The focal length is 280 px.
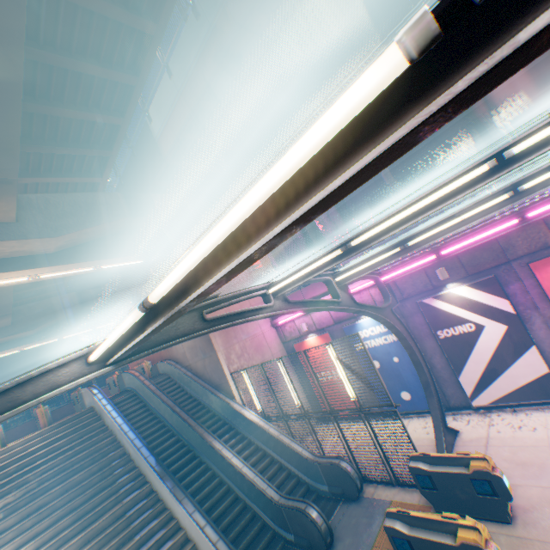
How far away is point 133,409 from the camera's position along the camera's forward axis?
13.5 metres

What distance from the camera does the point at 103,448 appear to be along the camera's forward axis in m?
11.0

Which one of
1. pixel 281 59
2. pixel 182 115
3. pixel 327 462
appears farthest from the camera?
pixel 182 115

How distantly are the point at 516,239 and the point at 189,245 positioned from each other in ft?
45.1

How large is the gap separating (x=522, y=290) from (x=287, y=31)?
39.8ft

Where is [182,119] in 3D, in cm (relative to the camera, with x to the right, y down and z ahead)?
(-398, -673, 1186)

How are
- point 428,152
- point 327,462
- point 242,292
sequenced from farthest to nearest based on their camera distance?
point 428,152 → point 327,462 → point 242,292

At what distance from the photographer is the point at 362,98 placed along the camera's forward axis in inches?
34.1

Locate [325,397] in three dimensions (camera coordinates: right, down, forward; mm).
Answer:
(1795, 4373, 9820)

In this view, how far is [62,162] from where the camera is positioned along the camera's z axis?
36.7 feet

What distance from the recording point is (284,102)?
12391 mm

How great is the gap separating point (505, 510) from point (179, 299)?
28.7 feet

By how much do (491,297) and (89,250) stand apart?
16.8 m

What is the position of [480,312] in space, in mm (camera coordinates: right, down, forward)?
(7180, 1304, 9594)

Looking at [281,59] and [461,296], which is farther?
[281,59]

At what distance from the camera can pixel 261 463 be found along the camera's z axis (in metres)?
10.8

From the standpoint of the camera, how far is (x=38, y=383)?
3326 mm

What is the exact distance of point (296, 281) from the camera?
6.10 m

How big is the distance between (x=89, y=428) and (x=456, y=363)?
50.0 feet

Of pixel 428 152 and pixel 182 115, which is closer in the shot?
pixel 182 115

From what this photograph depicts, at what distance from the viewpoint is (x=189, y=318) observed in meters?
4.94

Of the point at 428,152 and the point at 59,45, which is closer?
the point at 59,45

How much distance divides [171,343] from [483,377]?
11.0 meters
